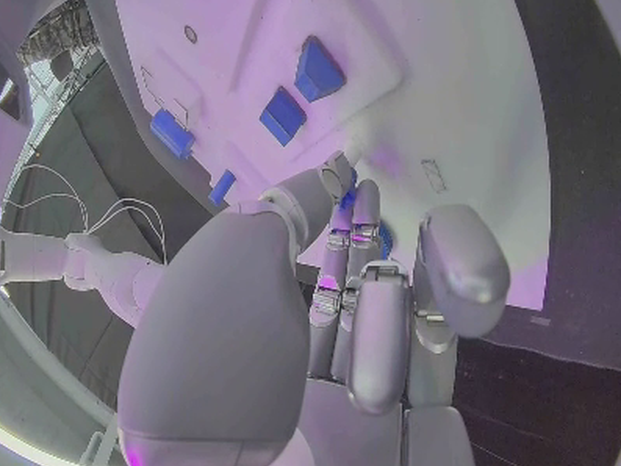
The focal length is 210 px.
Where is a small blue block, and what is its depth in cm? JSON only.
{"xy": [282, 116], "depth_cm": 11.0}
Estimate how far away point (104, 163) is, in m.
1.003
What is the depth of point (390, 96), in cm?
8.3
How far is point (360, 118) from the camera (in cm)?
10.3
